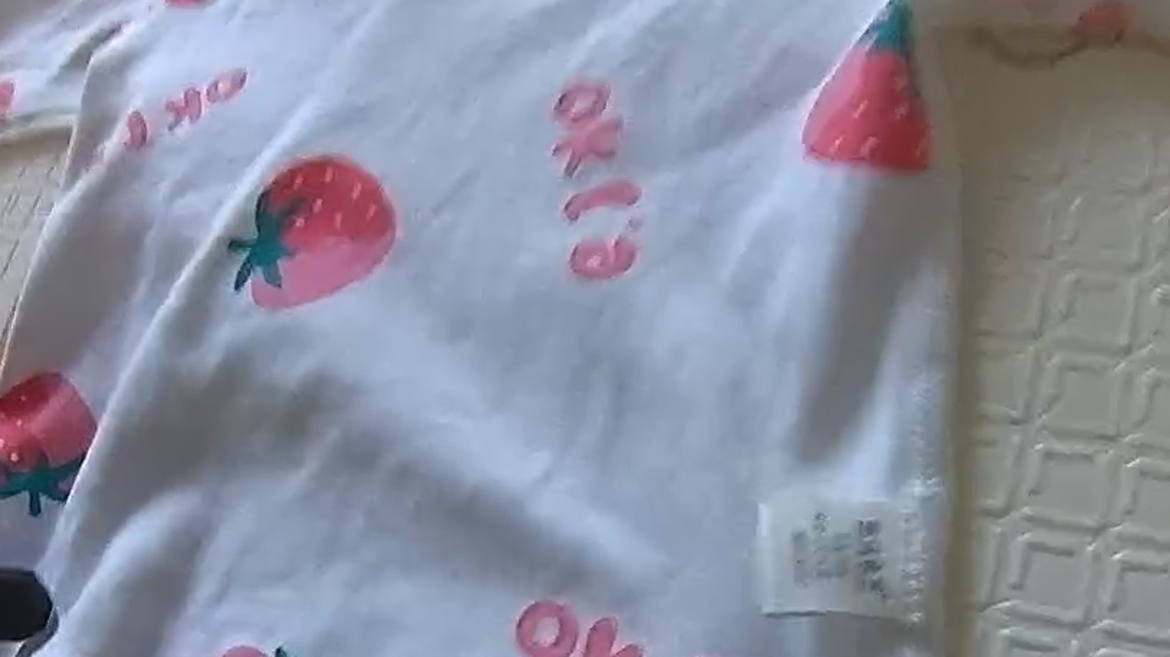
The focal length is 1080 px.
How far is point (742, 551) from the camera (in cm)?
18.7
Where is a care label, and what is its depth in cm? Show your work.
Location: (820, 558)
Edges: (758, 552), (904, 557)
Apparent span = √((904 - 758)² + (557 - 552)²) = 146 px
Physical span ≈ 2.5 cm
Depth = focal length × physical span / apparent span = 1080 × 2.5 / 146 = 18.5 cm
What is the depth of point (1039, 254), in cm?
19.7
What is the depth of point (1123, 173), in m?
0.20
